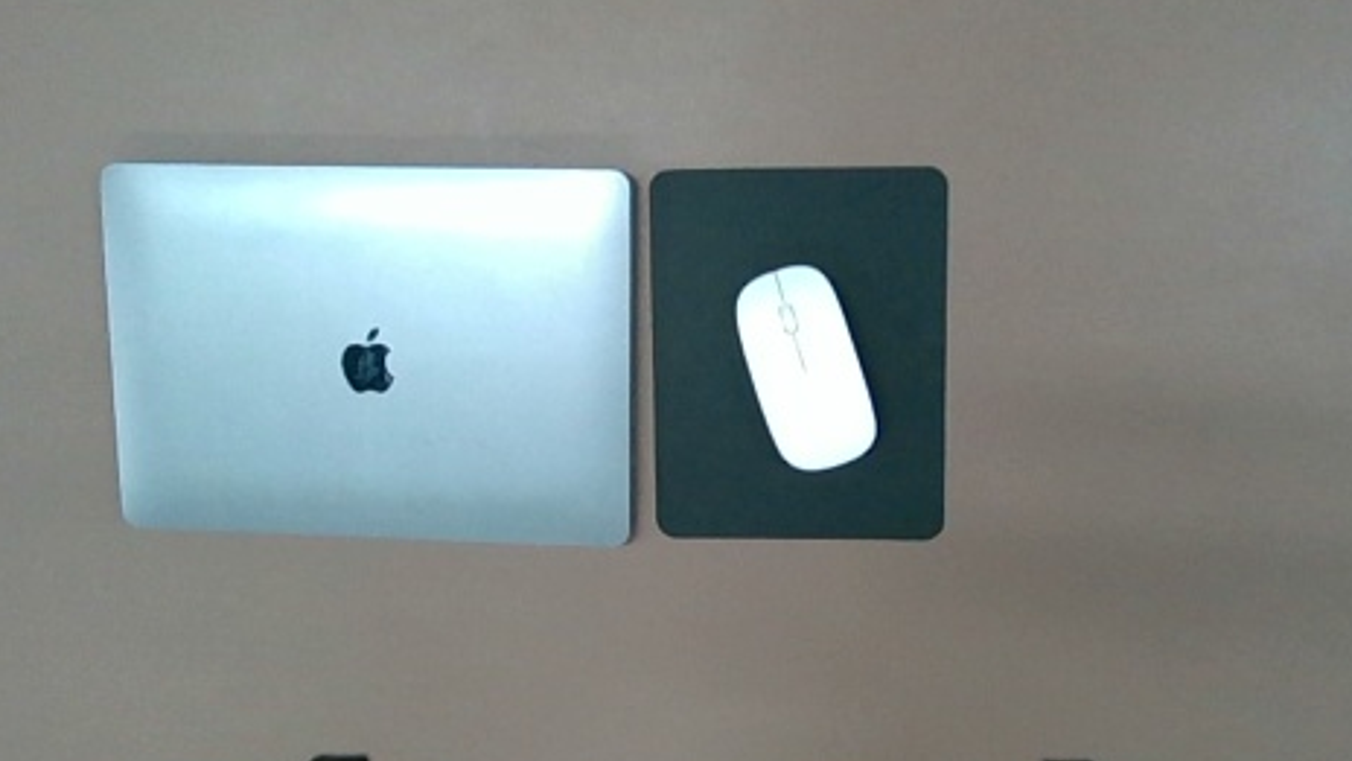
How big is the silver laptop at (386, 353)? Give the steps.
Physical size ≈ 30.4 cm
Edges: (112, 350), (631, 357)
Apparent size = √((631 − 112)² + (357 − 350)²) = 519 px
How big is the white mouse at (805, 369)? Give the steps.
Physical size ≈ 10.9 cm
Edges: (773, 273), (837, 464)
Apparent size = √((837 − 773)² + (464 − 273)²) = 201 px
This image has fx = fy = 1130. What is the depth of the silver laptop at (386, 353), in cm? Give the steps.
Depth = focal length × physical size / apparent size = 1130 × 30.4 / 519 = 66.2 cm
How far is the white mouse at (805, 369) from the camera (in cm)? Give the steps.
Depth = focal length × physical size / apparent size = 1130 × 10.9 / 201 = 61.3 cm
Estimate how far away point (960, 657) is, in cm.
65.4
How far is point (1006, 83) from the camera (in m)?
0.607
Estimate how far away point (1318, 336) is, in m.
0.617
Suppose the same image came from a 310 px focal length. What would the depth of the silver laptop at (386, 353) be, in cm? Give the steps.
Depth = focal length × physical size / apparent size = 310 × 30.4 / 519 = 18.2 cm
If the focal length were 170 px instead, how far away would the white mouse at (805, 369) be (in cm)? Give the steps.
Depth = focal length × physical size / apparent size = 170 × 10.9 / 201 = 9.2 cm
